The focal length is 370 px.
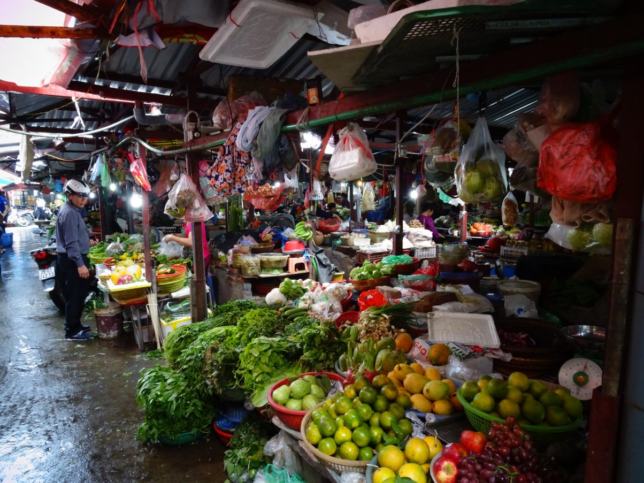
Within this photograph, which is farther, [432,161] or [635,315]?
[432,161]

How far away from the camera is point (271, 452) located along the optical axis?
2908 mm

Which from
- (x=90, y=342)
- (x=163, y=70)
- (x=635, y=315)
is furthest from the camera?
(x=90, y=342)

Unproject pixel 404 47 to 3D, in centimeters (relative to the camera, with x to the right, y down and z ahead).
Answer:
(41, -97, 184)

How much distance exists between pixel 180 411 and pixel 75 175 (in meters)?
15.2

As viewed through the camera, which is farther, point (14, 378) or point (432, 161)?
point (14, 378)

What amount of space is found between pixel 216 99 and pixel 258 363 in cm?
428

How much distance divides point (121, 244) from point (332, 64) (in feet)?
22.9

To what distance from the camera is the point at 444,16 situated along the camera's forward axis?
1.48 metres

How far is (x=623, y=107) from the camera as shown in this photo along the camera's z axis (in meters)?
1.35

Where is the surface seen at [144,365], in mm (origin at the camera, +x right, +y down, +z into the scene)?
(-2605, 1810, 5402)

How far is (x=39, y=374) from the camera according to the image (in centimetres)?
505

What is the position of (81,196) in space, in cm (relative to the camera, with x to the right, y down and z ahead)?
(-401, -75, 613)

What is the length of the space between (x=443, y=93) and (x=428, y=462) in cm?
195

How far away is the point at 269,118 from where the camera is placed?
331 cm

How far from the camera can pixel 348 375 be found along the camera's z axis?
2.76m

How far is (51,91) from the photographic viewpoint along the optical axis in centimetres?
441

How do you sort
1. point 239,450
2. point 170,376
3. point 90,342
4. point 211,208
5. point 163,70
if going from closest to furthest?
point 239,450, point 170,376, point 163,70, point 90,342, point 211,208

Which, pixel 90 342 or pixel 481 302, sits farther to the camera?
pixel 90 342

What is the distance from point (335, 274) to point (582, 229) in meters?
5.71

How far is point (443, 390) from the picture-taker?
225 centimetres

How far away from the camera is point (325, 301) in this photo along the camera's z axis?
3994 millimetres

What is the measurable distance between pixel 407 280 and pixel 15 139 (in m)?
8.63
